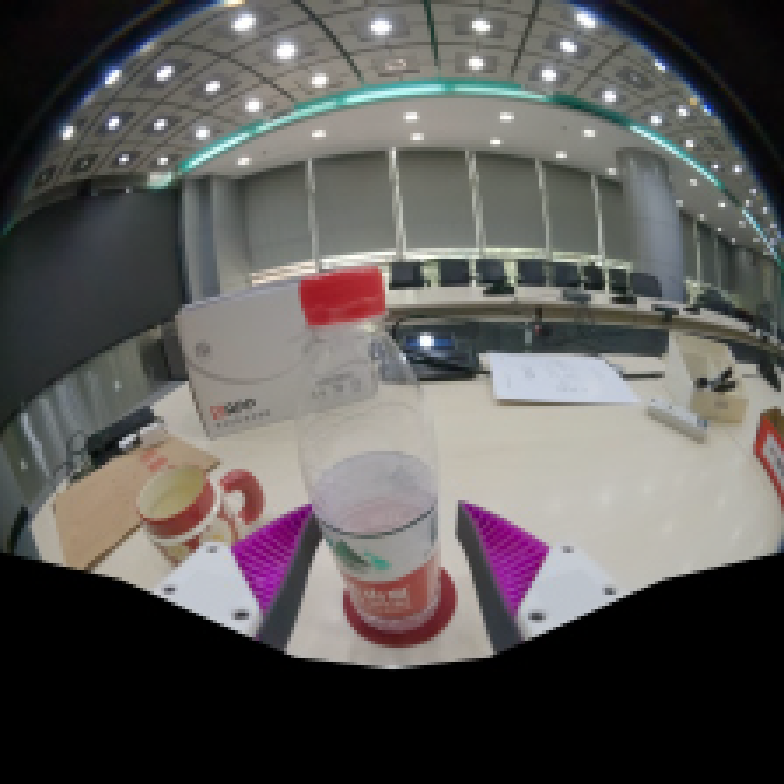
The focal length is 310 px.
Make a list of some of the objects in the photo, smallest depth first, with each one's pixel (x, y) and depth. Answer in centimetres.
1. red and cream mug: [183, 509], 17.7 cm
2. red round coaster: [449, 596], 19.2 cm
3. white cardboard box: [243, 351], 42.9 cm
4. white paper sheet: [516, 376], 55.7 cm
5. black electronic device: [572, 295], 161.3 cm
6. black office chair: [530, 271], 447.6 cm
7. black office chair: [404, 274], 449.3 cm
8. black office chair: [449, 271], 454.9 cm
9. black office chair: [488, 271], 460.3 cm
10. black office chair: [593, 274], 460.7 cm
11. black office chair: [617, 281], 460.9 cm
12. black office chair: [565, 274], 461.4 cm

